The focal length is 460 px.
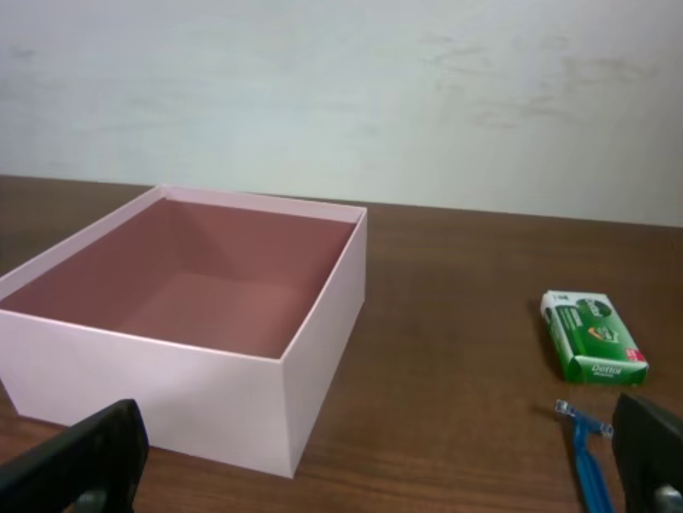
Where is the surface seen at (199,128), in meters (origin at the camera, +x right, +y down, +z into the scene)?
(-0.190, -0.172, 0.632)

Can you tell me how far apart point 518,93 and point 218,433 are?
1.585 feet

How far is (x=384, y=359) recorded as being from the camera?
36.2cm

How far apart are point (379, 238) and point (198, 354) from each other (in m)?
0.330

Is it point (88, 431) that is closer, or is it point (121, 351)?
point (88, 431)

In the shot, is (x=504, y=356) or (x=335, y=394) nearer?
(x=335, y=394)

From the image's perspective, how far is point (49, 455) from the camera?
0.074 metres

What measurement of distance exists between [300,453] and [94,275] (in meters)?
0.216

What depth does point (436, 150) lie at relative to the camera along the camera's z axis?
0.584m

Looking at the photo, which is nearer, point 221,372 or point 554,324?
point 221,372

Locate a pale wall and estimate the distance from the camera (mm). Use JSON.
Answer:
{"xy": [386, 86], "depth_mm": 557}

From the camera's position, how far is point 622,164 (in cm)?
54.8

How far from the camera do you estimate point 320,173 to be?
63.1 centimetres

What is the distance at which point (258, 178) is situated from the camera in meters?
0.654

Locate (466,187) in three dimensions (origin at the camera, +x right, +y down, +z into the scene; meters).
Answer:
(0.165, -0.091, 0.602)

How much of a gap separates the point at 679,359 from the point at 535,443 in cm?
16.6

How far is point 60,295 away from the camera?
0.339 meters

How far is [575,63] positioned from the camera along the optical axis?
504 millimetres
